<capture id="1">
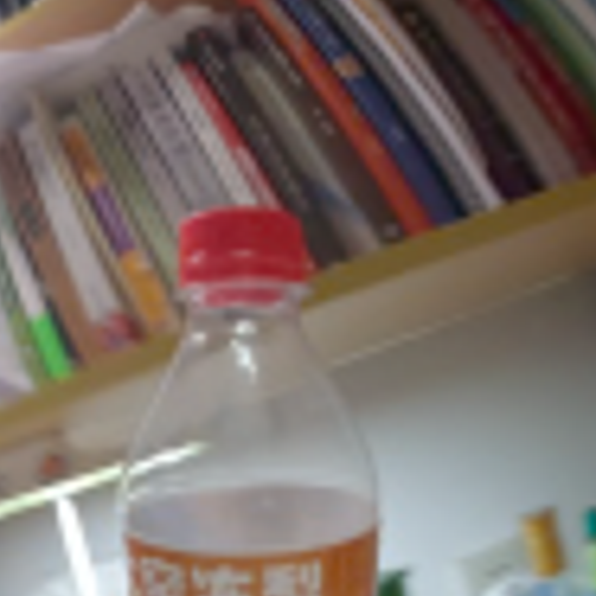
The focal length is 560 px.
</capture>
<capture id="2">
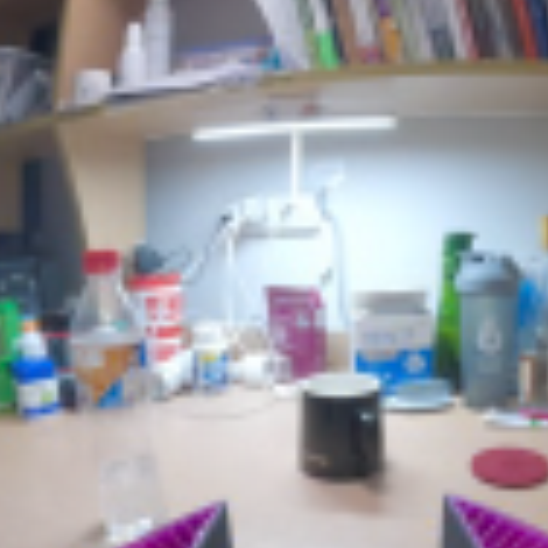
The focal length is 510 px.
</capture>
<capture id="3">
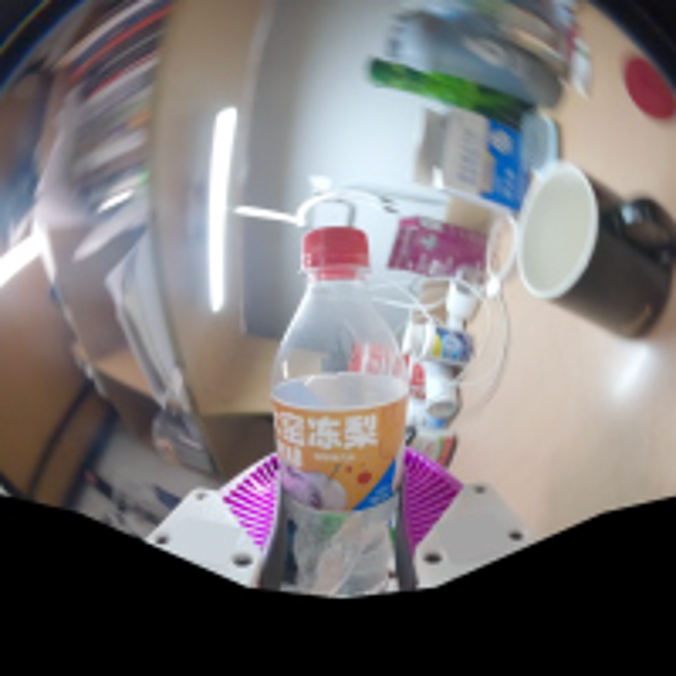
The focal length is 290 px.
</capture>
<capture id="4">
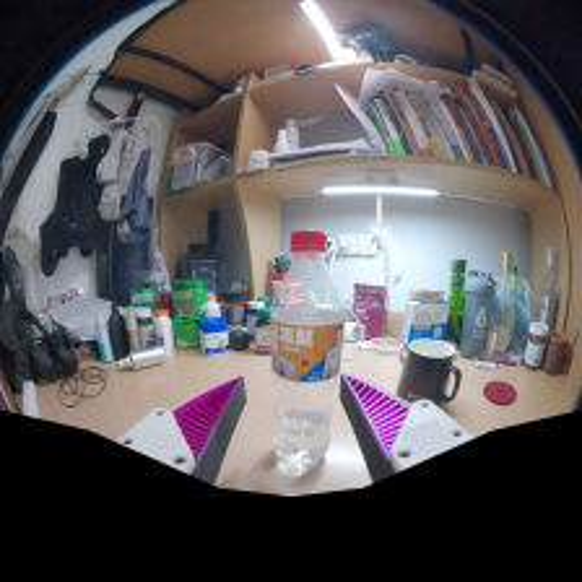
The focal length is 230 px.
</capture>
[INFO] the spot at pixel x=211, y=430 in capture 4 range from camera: 8 cm.
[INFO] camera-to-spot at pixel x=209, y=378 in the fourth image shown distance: 40 cm.
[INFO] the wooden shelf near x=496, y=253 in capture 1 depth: 36 cm.
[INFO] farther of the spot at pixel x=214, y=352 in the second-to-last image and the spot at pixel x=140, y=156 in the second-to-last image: The spot at pixel x=214, y=352 in the second-to-last image.
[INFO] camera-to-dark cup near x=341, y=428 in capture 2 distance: 50 cm.
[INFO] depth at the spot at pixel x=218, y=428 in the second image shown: 68 cm.
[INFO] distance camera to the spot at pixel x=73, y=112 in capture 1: 45 cm.
